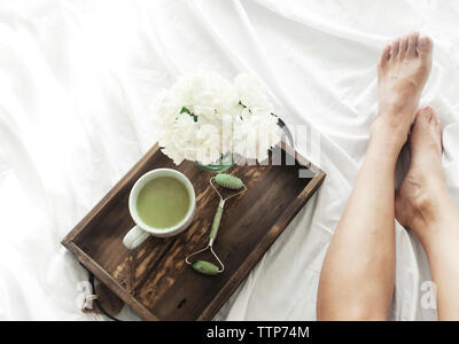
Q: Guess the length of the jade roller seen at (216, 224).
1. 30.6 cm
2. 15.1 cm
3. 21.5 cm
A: 2. 15.1 cm
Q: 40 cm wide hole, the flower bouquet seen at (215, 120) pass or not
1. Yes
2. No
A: 1. Yes
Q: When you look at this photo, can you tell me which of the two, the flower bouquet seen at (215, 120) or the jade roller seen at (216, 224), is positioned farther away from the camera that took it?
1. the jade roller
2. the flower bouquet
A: 1. the jade roller
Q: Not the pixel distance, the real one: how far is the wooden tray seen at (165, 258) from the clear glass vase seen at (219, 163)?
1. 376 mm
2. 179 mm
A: 2. 179 mm
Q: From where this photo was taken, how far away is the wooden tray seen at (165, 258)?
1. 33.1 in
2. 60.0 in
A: 1. 33.1 in
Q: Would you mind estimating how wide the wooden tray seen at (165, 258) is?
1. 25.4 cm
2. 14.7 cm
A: 1. 25.4 cm
